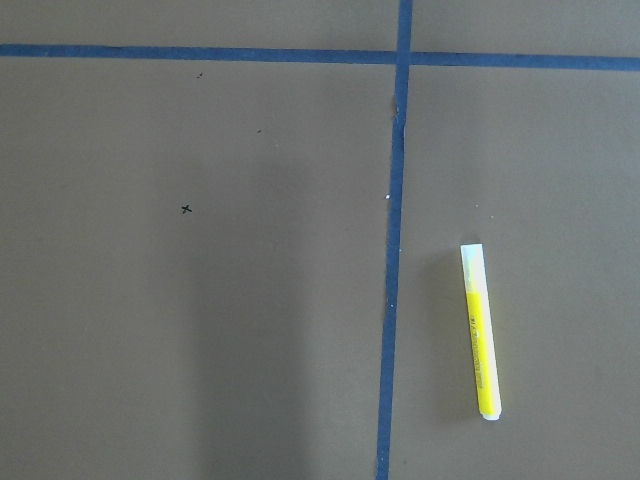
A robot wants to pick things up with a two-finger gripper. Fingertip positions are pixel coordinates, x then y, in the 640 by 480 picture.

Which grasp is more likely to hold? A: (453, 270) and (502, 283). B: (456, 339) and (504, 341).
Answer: B

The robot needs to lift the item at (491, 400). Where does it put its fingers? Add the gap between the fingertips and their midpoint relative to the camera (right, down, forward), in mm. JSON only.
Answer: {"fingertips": [[455, 336], [505, 331]], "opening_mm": 37, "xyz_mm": [122, 73, 354]}

